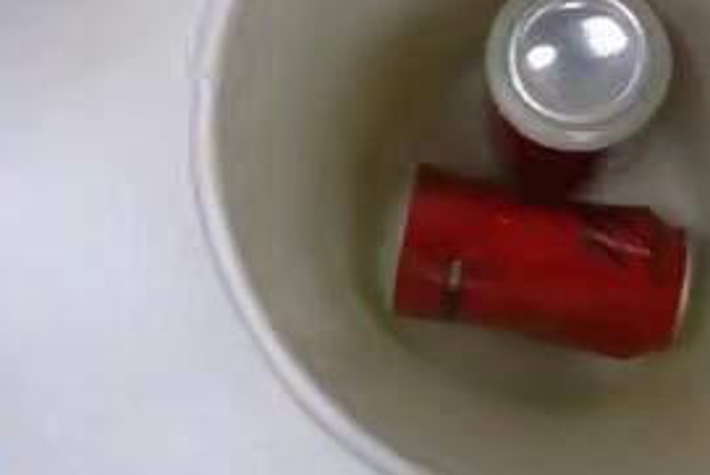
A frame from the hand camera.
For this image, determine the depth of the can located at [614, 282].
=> ~41.4cm
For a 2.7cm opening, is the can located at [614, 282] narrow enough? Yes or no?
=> No
